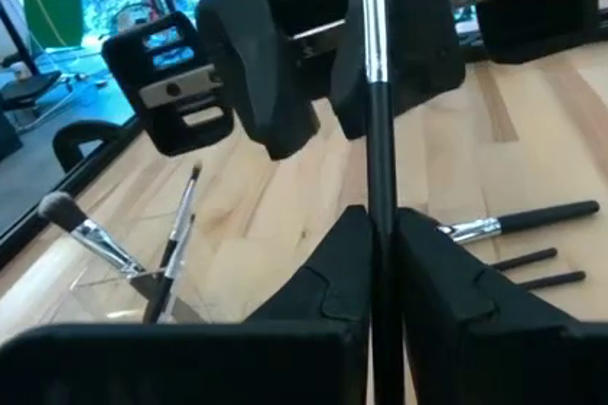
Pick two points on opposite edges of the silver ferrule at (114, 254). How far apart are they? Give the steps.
Real span ≈ 4.6 cm
Edges: (79, 226), (138, 273)
Apparent span = √((138 − 79)² + (273 − 226)²) = 75 px
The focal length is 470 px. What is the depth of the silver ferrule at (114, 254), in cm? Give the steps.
Distance from the camera = focal length × real span / apparent span = 470 × 4.6 / 75 = 28.8 cm
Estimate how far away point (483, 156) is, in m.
0.435
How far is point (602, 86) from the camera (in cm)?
50.0
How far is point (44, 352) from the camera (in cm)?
3.5
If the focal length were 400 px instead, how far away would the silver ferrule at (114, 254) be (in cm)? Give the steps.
Distance from the camera = focal length × real span / apparent span = 400 × 4.6 / 75 = 24.5 cm
